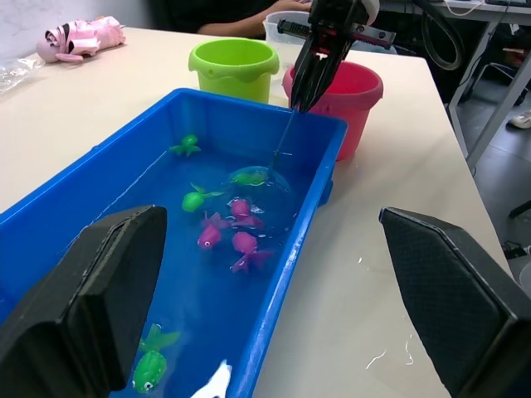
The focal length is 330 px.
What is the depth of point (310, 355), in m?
0.22
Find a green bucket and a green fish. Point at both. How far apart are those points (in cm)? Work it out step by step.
Green bucket: pixel (233, 66), depth ≈ 37.2 cm
Green fish: pixel (188, 143), depth ≈ 37.6 cm
Difference in the image plane ≈ 10.1 cm
Depth difference = 37.6 - 37.2 = 0.4 cm
Total distance = √(difference in the image plane² + depth difference²) = √(10.1² + 0.4²) = 10.1 cm
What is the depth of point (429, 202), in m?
0.35
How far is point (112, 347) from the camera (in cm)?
6.4
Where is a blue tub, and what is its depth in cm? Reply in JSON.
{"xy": [224, 311], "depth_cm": 23.3}
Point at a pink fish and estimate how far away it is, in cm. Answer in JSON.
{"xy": [211, 235], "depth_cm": 27.6}
